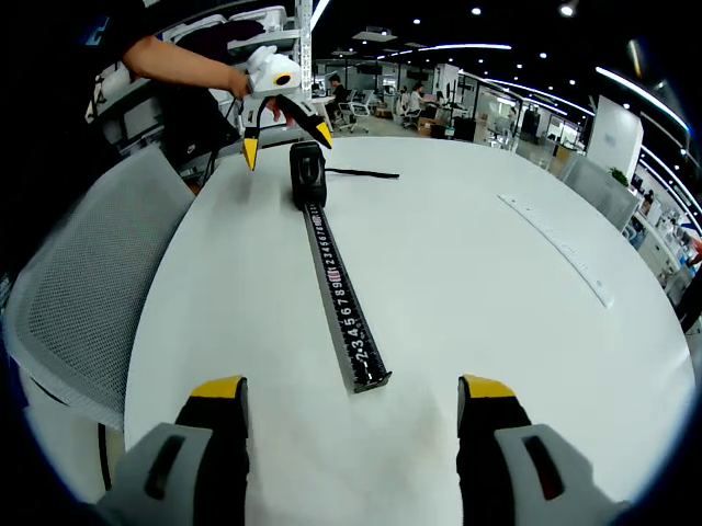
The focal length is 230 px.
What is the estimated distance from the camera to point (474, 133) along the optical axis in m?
3.993

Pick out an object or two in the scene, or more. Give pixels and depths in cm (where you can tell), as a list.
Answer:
- blade [338,294]: 18.8 cm
- case [308,171]: 27.8 cm
- grey mesh chair [77,285]

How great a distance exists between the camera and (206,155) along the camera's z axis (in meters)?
0.868

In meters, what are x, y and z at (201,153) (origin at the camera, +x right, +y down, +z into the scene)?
(-0.750, -0.569, 0.839)

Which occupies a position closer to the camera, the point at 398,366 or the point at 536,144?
the point at 398,366

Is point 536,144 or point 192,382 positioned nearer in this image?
point 192,382

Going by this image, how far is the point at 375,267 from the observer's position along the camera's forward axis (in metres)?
0.232

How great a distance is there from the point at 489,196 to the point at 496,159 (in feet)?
1.283

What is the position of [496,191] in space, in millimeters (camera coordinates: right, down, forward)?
(292, -166, 398)

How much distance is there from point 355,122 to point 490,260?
485.1 centimetres

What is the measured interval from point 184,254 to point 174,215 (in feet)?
0.457

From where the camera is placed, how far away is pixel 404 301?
0.203 meters

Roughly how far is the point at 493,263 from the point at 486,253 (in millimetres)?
17

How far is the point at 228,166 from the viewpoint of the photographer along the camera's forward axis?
1.600 feet

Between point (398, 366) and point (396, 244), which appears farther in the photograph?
point (396, 244)

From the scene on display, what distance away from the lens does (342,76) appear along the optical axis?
4.212 meters

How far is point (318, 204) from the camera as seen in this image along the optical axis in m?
0.298

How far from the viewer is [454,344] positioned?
17.1cm
